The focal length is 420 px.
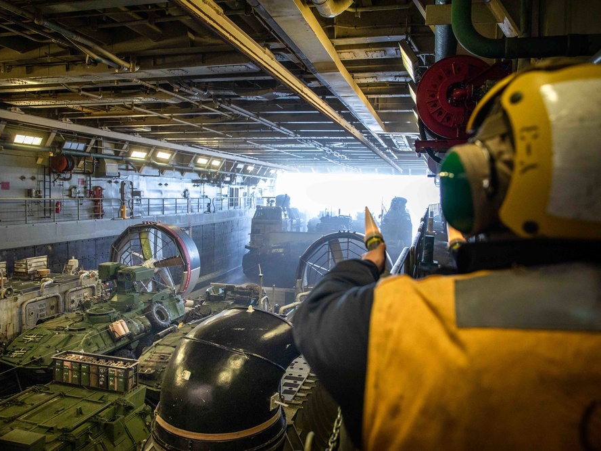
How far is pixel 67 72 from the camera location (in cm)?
684

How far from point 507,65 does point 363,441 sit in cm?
349

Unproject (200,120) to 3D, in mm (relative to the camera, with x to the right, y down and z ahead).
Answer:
(-2832, -2986, 11900)

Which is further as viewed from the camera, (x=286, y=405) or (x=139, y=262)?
(x=139, y=262)

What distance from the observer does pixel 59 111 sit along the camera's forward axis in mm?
11802

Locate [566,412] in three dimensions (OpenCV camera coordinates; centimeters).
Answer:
(59, 41, 93)

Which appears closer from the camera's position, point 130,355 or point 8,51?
point 8,51

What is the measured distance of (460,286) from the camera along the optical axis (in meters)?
1.04

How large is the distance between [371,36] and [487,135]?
467 cm

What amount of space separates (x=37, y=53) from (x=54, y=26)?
1879 mm

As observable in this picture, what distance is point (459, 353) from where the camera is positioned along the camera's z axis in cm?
97

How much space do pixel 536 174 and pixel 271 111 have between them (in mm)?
9681

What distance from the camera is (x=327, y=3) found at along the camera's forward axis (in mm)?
3826

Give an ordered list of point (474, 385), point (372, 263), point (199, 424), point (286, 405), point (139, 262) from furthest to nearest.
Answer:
point (139, 262) → point (286, 405) → point (199, 424) → point (372, 263) → point (474, 385)

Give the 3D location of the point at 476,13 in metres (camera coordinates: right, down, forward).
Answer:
(1.84, -2.21, 4.37)

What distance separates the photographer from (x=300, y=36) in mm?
4605

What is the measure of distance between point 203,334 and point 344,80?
14.6ft

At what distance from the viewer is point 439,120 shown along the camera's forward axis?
3.86 metres

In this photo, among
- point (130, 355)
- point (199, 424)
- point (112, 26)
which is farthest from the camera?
point (130, 355)

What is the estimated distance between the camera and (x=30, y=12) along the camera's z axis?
193 inches

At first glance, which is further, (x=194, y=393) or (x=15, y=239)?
(x=15, y=239)

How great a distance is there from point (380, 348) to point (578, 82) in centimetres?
83

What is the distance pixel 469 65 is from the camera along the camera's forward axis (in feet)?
12.3
